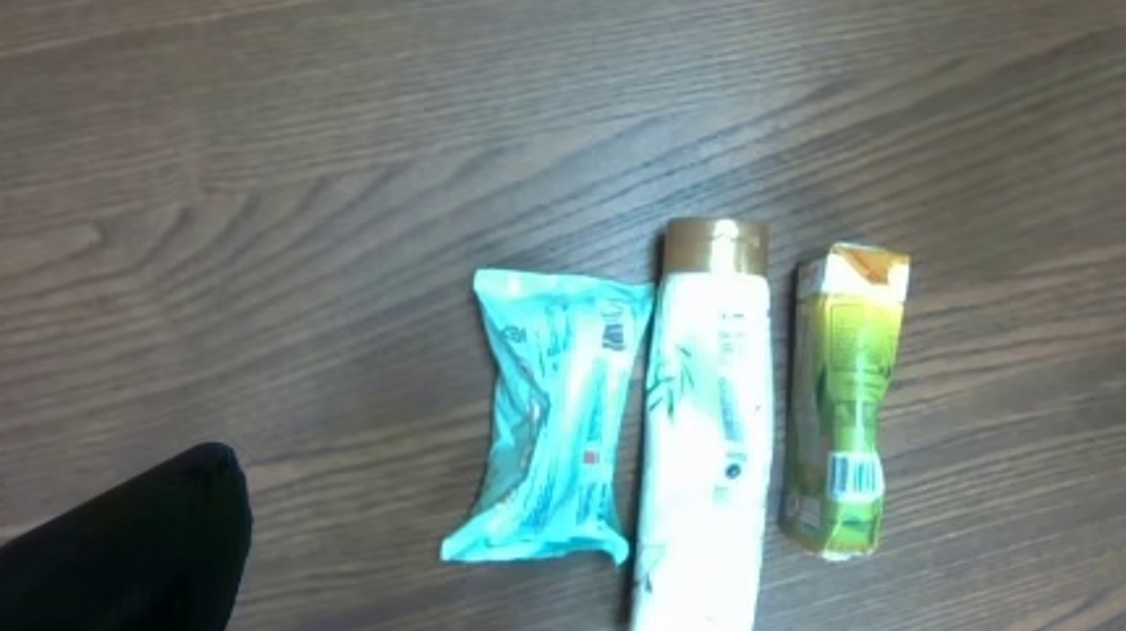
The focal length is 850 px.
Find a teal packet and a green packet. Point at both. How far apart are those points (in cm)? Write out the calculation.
Teal packet: at (566, 325), depth ≈ 38.3 cm
Green packet: at (852, 284), depth ≈ 37.8 cm
Offset in the image plane ≈ 12.9 cm
Depth offset = 38.3 - 37.8 = 0.5 cm
Distance = sqrt(offset in the image plane^2 + depth offset^2) = sqrt(12.9^2 + 0.5^2) = 12.9 cm
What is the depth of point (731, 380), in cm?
37.1
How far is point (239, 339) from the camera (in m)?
0.388
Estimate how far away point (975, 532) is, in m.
0.420
